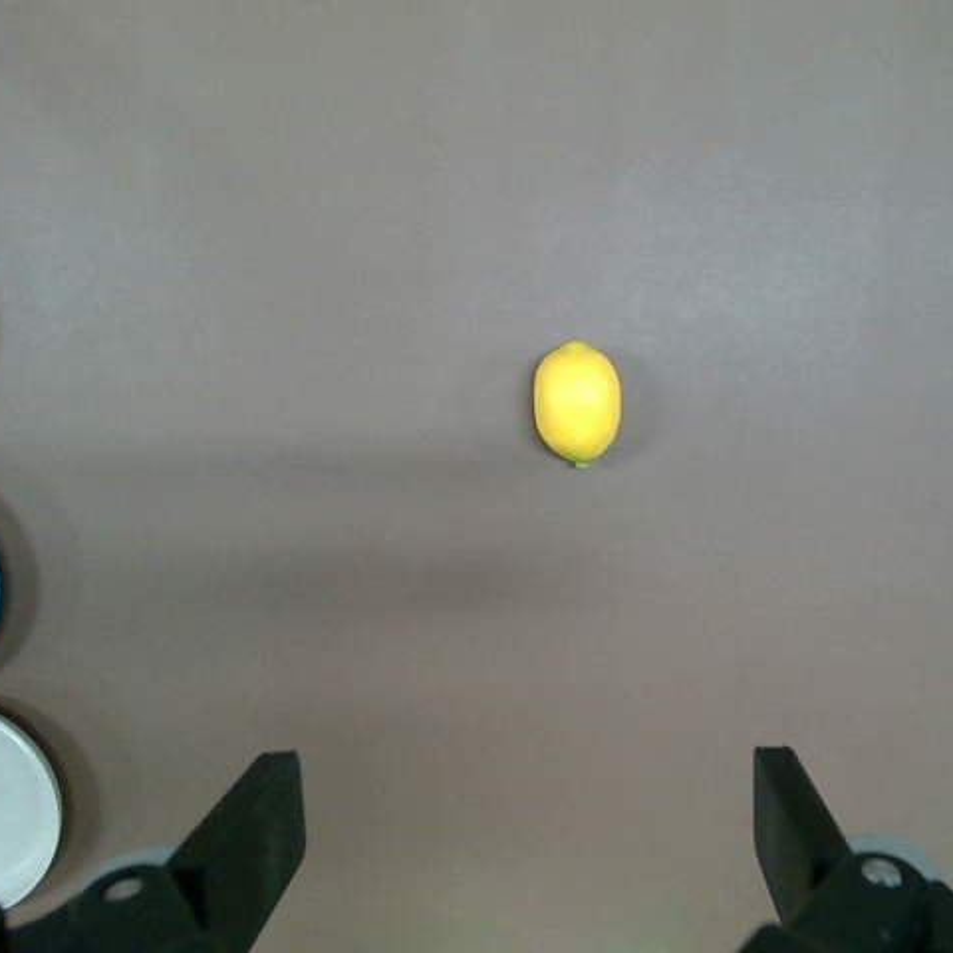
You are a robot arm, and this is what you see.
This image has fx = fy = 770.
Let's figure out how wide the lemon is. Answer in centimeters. Around 6.2 cm
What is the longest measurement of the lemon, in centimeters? Around 8.9 cm
